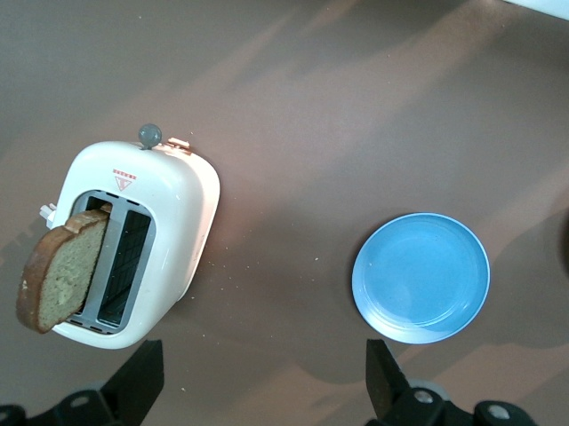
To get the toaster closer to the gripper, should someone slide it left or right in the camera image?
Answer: right
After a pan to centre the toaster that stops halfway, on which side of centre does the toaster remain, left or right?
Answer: left
